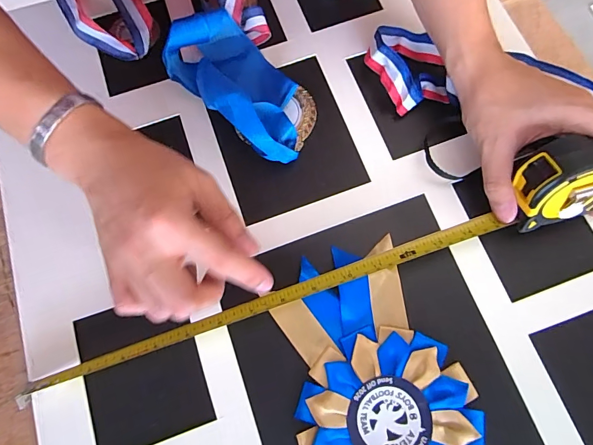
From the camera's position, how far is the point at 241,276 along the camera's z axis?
25.6 centimetres

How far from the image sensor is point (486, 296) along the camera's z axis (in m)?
0.30

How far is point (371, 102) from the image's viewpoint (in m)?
0.35

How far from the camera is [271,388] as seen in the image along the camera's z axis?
295 millimetres

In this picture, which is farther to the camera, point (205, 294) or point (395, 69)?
point (395, 69)

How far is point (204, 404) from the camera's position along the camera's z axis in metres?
0.29

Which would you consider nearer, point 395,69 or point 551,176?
point 551,176

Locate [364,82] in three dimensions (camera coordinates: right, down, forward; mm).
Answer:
(64, -131, 361)

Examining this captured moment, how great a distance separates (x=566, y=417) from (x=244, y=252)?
26.1cm

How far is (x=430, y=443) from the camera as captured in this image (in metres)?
0.27

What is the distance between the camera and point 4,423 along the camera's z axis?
0.998 feet

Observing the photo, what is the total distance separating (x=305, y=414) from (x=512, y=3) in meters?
0.43

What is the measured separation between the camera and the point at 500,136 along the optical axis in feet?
0.94

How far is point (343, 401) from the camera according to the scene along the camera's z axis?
0.28 m

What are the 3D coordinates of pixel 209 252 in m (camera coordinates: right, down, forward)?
(-0.053, 0.019, 0.244)

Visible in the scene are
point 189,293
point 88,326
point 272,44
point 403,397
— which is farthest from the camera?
point 272,44

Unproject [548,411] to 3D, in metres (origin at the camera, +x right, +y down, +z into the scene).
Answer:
(0.184, 0.138, 0.274)

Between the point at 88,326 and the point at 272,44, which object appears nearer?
the point at 88,326

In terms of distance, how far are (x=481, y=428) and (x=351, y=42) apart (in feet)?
1.13

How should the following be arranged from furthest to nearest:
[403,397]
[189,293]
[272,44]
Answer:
1. [272,44]
2. [403,397]
3. [189,293]

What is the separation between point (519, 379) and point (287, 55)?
34.3 cm

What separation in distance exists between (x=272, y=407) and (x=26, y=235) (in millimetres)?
247

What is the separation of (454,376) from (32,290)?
1.108 feet
